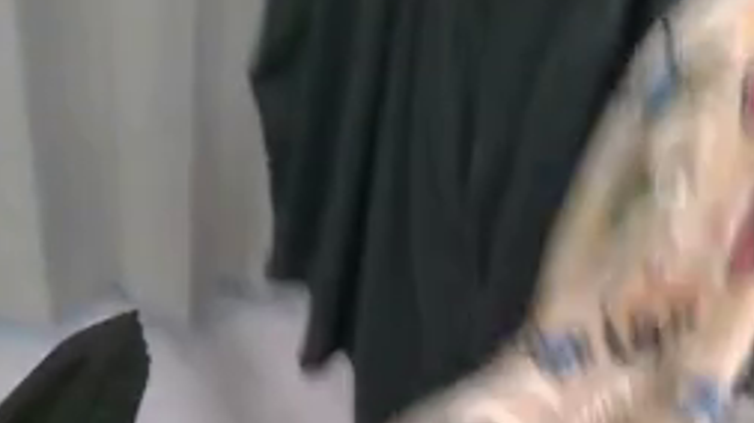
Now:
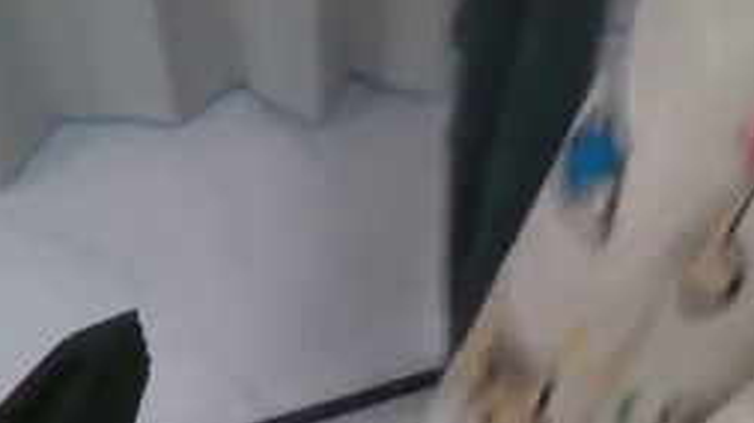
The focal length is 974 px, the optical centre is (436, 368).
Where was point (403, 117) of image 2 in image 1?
[269, 318]
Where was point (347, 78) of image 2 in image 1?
[215, 282]
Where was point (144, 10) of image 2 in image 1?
[28, 224]
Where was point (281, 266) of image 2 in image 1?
out of view
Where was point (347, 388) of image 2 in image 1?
out of view
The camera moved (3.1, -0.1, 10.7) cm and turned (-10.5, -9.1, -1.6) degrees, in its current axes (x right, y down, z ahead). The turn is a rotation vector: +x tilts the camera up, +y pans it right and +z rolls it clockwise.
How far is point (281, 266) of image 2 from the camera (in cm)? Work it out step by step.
In image 1: out of view, so can't triangulate
Depth by eye ≈ 118.3 cm
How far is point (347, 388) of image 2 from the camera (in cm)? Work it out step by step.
In image 1: out of view, so can't triangulate
Depth by eye ≈ 107.9 cm
